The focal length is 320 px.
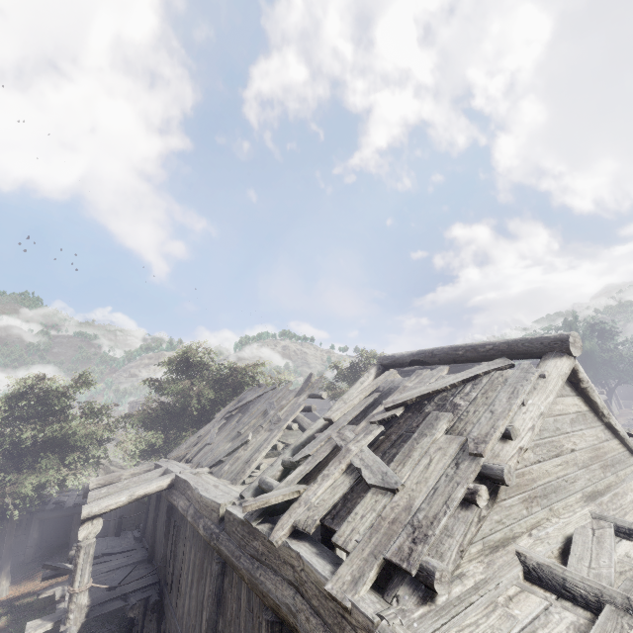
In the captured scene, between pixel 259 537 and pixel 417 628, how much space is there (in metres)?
2.79

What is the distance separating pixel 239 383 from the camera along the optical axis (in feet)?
73.0

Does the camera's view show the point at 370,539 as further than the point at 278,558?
No

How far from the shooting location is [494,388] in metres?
5.38

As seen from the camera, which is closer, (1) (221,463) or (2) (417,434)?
(2) (417,434)

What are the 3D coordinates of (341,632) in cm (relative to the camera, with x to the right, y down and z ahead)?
(24, 306, 306)

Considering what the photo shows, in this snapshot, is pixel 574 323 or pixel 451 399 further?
pixel 574 323

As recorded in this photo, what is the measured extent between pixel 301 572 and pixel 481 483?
2.43 m

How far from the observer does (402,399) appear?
623cm

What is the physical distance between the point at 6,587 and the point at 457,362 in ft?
81.4

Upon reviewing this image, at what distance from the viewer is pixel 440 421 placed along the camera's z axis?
16.2ft

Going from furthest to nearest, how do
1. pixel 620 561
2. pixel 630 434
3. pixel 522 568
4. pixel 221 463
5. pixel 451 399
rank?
pixel 221 463 > pixel 630 434 > pixel 451 399 > pixel 620 561 > pixel 522 568

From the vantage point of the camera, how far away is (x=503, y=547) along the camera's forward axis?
3.85 metres

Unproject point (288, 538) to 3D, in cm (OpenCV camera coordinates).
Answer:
(-39, 307, 438)

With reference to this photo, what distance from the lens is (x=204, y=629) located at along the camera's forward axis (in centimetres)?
610

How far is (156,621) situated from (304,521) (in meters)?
8.51

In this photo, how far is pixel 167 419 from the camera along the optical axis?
68.6 feet

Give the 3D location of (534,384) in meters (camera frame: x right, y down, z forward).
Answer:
(3.50, 1.09, 5.07)

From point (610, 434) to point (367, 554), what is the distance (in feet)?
20.5

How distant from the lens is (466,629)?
2.86m

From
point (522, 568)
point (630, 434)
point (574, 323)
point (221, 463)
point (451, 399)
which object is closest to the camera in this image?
point (522, 568)

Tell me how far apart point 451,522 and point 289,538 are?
221 centimetres

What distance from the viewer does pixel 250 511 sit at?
5.26 m
